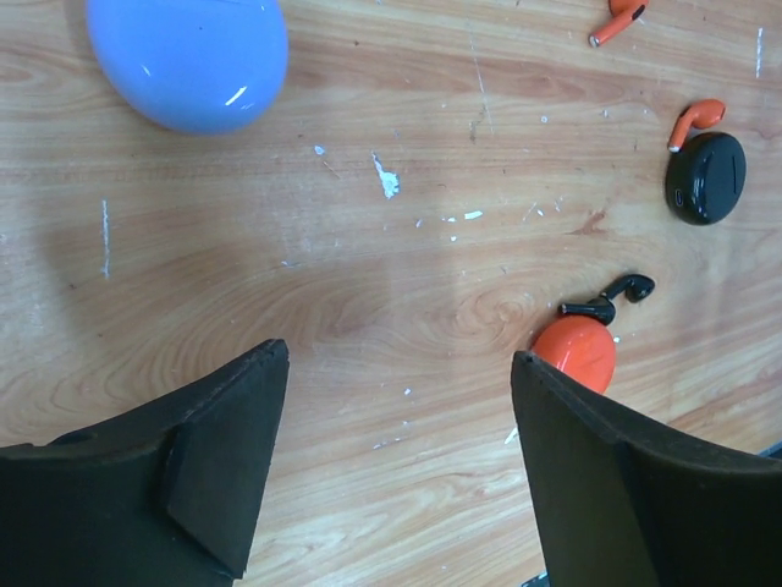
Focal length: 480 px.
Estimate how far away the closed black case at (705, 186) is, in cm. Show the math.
Real size ~ 4.7 cm
Endpoints: (705, 132), (705, 224)
Size in pixels = 224 - 132 = 92 px
Depth = focal length * real size / size in pixels = 480 * 4.7 / 92 = 24.5 cm
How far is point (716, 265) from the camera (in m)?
0.300
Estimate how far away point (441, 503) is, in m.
0.226
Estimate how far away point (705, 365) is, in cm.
32.0
